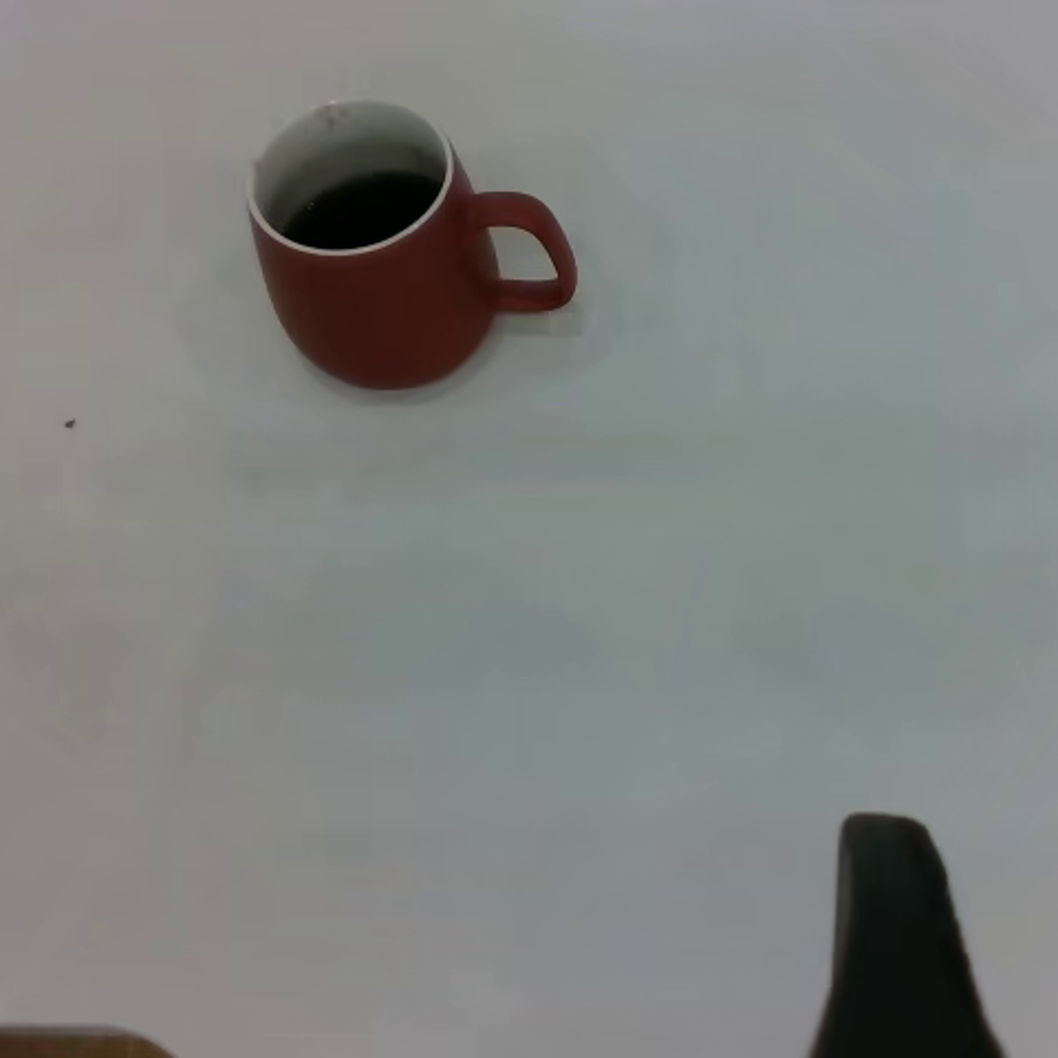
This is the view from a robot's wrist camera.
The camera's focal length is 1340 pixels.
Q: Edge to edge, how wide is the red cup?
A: 9.4 centimeters.
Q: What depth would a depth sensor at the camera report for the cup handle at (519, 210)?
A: 56.7 centimeters.
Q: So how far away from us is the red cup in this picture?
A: 54.3 centimeters.
